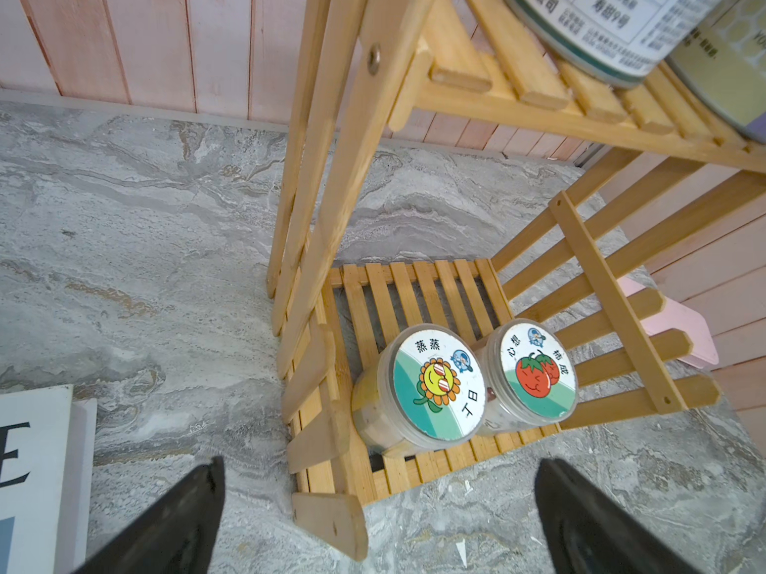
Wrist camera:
Prompt: How far does the jar at pixel x=528, y=369 sit from the gripper fingertips (m)? Digits only.
Response: 0.213

Prompt: How far should you strafe to line up with the book (m)?
Response: 0.220 to the left

Prompt: Fingertips to the sunflower-sticker lid at pixel x=439, y=381: how far (m)? Digits only.
Response: 0.150

Prompt: Is the book beyond where the jaws end up after a 0.03 m advance along their pointing direction? Return a boolean.
Response: true

